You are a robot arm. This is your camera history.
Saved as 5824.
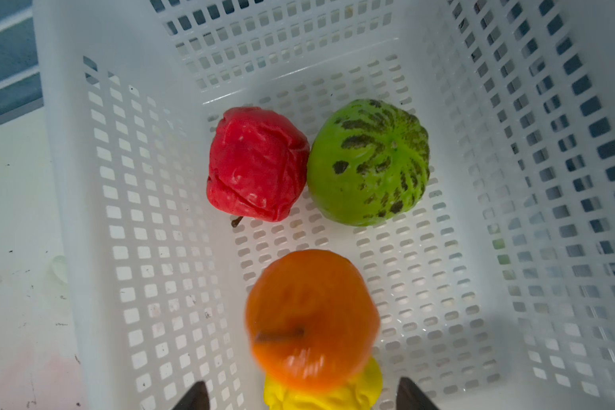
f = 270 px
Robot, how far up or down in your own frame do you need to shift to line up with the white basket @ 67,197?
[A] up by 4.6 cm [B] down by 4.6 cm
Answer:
[A]
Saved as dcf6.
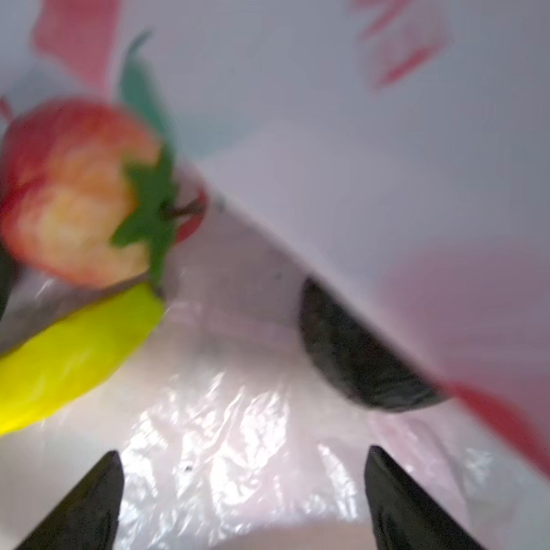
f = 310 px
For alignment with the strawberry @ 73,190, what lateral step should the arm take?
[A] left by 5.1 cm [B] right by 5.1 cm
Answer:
[A]
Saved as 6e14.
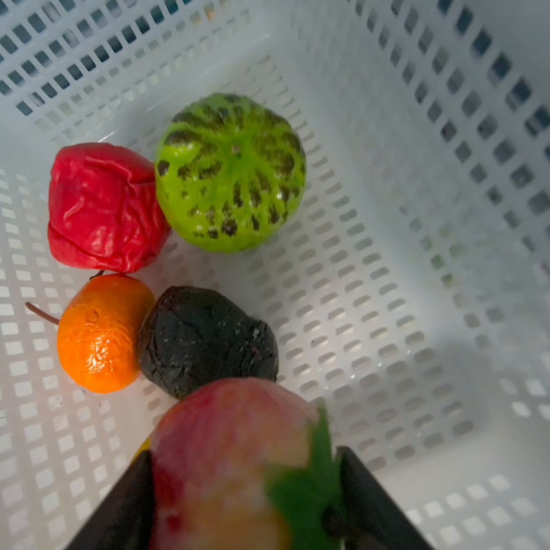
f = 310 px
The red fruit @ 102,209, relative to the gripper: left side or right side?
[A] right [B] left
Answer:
[B]
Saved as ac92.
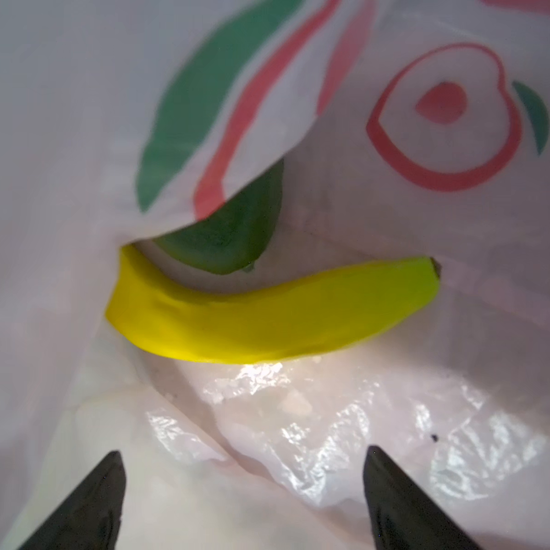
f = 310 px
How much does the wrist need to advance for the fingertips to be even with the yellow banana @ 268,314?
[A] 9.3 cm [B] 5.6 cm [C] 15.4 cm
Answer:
[B]
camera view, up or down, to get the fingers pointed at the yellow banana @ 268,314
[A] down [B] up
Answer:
[B]
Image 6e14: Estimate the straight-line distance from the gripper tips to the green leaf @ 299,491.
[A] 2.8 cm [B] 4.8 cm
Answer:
[A]
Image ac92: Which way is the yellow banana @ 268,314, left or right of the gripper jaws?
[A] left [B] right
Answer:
[B]
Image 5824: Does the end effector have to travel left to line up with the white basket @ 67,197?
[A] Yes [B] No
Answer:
[A]
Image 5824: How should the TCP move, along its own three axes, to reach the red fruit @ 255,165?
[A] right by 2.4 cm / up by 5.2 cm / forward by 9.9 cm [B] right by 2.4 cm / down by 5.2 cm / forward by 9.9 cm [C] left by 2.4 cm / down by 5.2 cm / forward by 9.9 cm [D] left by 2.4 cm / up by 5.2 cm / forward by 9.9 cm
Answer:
[D]
